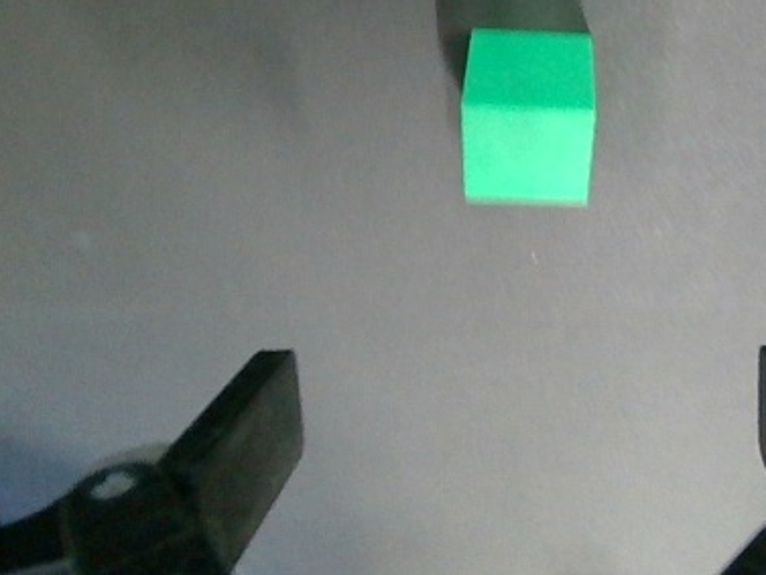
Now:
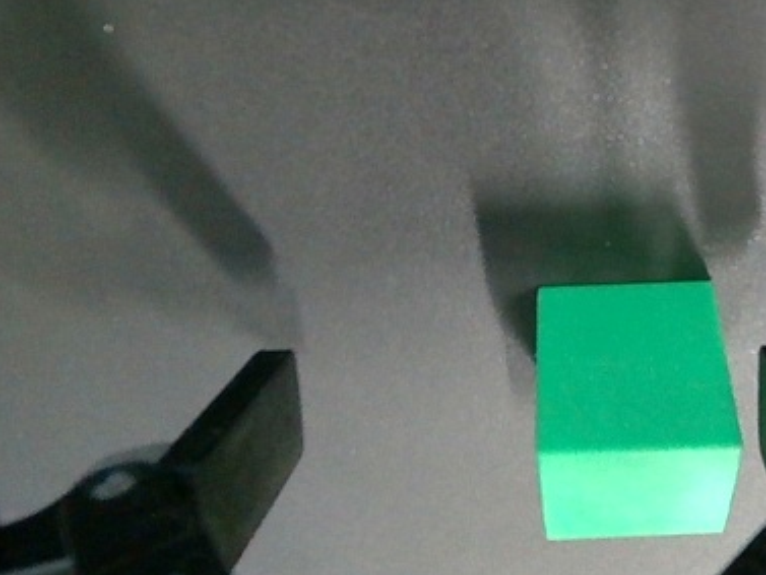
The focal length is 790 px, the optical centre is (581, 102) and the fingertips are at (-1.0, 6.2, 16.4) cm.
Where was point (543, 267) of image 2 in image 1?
[475, 9]
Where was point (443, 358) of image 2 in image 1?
[400, 86]
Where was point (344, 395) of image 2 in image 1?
[328, 114]
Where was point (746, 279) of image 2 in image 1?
[614, 36]
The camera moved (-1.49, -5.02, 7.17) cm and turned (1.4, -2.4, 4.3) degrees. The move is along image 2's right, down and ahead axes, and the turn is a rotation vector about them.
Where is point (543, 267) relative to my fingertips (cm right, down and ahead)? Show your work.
Same point in image 1: (475, 9)
Lens distortion: small
Corrected for the turn = (475, 9) rotated by (-1.4, 2.4, -4.3) degrees = (503, 36)
Disparity in y = 36 - 267 = -231 px
Pixels from centre = 36 - 102 = -66 px
Depth = (focal length * move down - pixels from centre * move ahead) / disparity = (790 * (-5.02) - (-66) * 7.17) / (-231) = (-3965.8 - (-473.22)) / (-231) = -3492.58 / (-231) = 15.1 cm
Right of the camera = (x - centre x) * depth / focal length = (543 - 581) * 15.1 / 790 = -0.7 cm
Down from the camera = (y - centre y) * depth / focal length = (267 - 102) * 15.1 / 790 = 3.2 cm
From the fingertips = (right, down, depth) - fingertips = (-0.7, 3.2, 15.1) - (-1.0, 6.2, 16.4) = (0.3, -3.0, -1.3) cm
If I closed now, would that point be between the fingertips? no
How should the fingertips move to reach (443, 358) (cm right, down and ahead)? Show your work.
Same point in image 1: (400, 86)
Lens distortion: small
Corrected for the turn = (400, 86) rotated by (-1.4, 2.4, -4.3) degrees = (435, 118)
Disparity in y = 118 - 358 = -240 px
Pixels from centre = 118 - 102 = 16 px
Depth = (focal length * move down - pixels from centre * move ahead) / disparity = (790 * (-5.02) - 16 * 7.17) / (-240) = (-3965.8 - 114.72) / (-240) = -4080.52 / (-240) = 17.0 cm
Right of the camera = (x - centre x) * depth / focal length = (443 - 581) * 17.0 / 790 = -3.0 cm
Down from the camera = (y - centre y) * depth / focal length = (358 - 102) * 17.0 / 790 = 5.5 cm
From the fingertips = (right, down, depth) - fingertips = (-3.0, 5.5, 17.0) - (-1.0, 6.2, 16.4) = (-2.0, -0.7, 0.6) cm
If I closed now, would that point be between the fingertips? maybe
